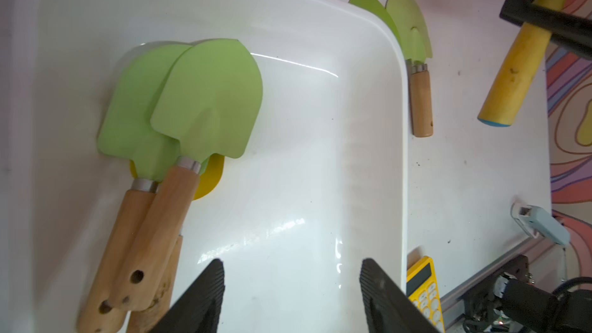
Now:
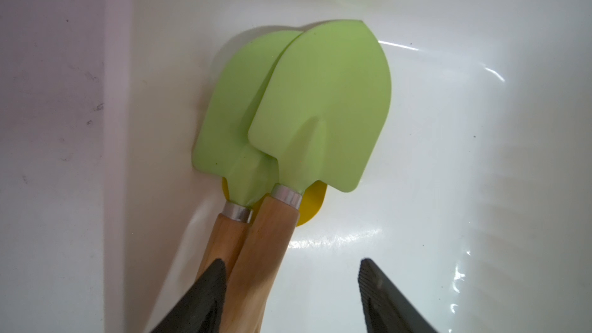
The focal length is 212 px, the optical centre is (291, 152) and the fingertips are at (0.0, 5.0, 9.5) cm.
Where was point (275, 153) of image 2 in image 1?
[176, 135]
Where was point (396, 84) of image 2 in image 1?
[267, 83]
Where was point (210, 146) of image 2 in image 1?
[115, 134]
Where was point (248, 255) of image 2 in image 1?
[153, 210]
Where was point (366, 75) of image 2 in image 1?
[242, 75]
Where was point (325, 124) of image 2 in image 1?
[217, 113]
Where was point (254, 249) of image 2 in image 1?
[158, 205]
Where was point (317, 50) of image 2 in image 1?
[205, 59]
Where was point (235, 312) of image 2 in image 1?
[143, 252]
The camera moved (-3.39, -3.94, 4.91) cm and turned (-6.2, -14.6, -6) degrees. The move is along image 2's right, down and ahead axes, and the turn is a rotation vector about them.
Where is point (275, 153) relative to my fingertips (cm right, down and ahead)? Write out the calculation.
In image 1: (176, 135)
Lens distortion: small
Without the rotation = (176, 135) rotated by (6.2, 14.6, 6) degrees = (241, 106)
Shift in y = 106 - 153 = -47 px
Pixels from centre = 106 - 152 = -46 px
Depth = (focal length * move down - pixels from centre * move ahead) / shift = (212 * (-3.94) - (-46) * 4.91) / (-47) = (-835.28 - (-225.86)) / (-47) = -609.42 / (-47) = 13.0 cm
Right of the camera = (x - centre x) * depth / focal length = (275 - 291) * 13.0 / 212 = -1.0 cm
Down from the camera = (y - centre y) * depth / focal length = (153 - 152) * 13.0 / 212 = 0.1 cm
Offset = (right, down, depth) - fingertips = (-1.0, 0.1, 13.0) - (0.0, 5.0, 9.5) = (-1.0, -4.9, 3.5) cm
Between the fingers? no
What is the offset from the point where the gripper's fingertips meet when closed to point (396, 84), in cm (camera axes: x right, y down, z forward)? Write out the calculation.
In image 1: (267, 83)
Lens distortion: small
Without the rotation = (267, 83) rotated by (6.2, 14.6, 6) degrees = (330, 56)
Shift in x = 330 - 396 = -66 px
Pixels from centre = 330 - 291 = 39 px
Depth = (focal length * move right - pixels from centre * move ahead) / shift = (212 * (-3.39) - 39 * 4.91) / (-66) = (-718.68 - 191.49) / (-66) = -910.17 / (-66) = 13.8 cm
Right of the camera ≈ 6.8 cm
Down from the camera ≈ -4.2 cm
Offset = (right, down, depth) - fingertips = (6.8, -4.2, 13.8) - (0.0, 5.0, 9.5) = (6.8, -9.2, 4.3) cm
Between the fingers? no
